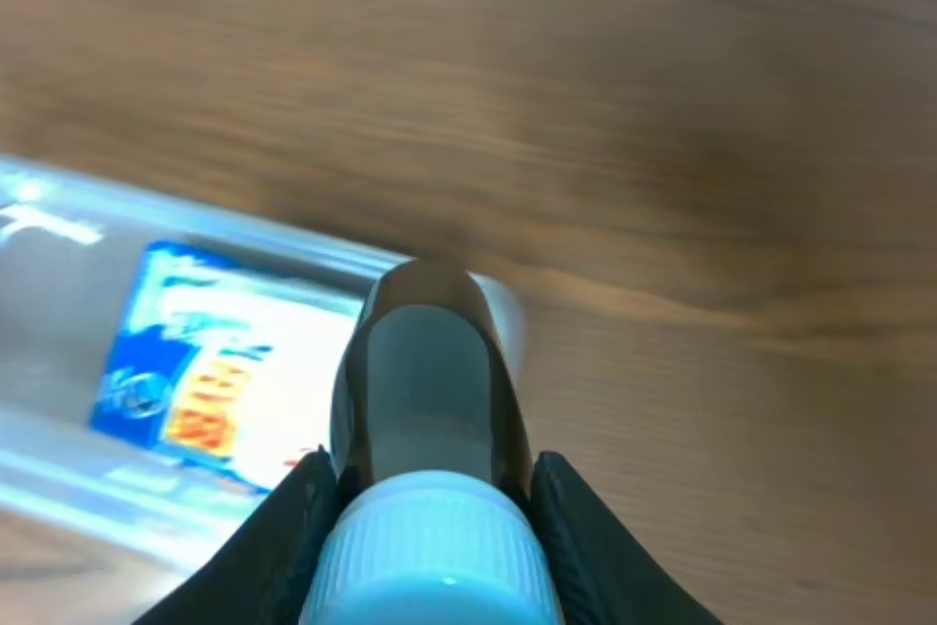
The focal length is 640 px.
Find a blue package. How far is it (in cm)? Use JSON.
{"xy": [236, 331], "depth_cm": 31.7}
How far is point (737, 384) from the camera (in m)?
0.33
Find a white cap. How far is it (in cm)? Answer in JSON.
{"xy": [433, 557], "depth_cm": 6.9}
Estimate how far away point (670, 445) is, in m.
0.32
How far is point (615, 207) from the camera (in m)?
0.34
